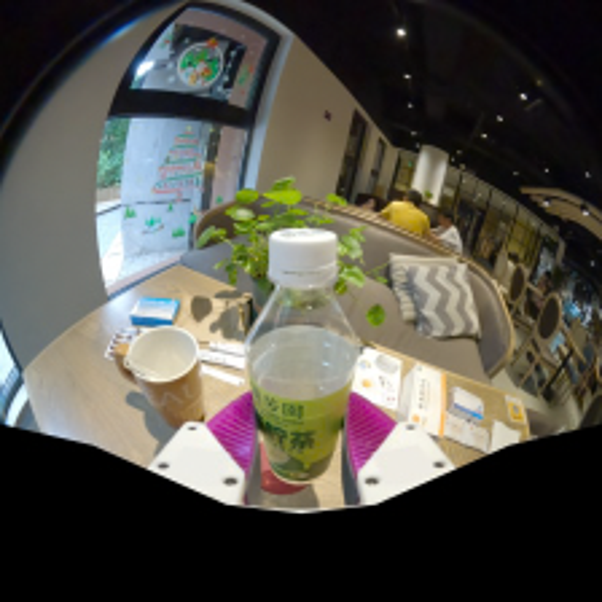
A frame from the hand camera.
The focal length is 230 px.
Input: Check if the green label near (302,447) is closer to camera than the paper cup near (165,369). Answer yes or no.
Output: yes
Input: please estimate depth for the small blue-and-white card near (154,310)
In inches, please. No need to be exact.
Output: 17 in
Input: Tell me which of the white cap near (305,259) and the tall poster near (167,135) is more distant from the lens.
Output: the tall poster
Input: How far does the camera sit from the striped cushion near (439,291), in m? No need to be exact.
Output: 1.02 m
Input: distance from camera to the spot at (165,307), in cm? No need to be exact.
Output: 43 cm
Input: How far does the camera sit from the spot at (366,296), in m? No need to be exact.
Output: 1.16 m
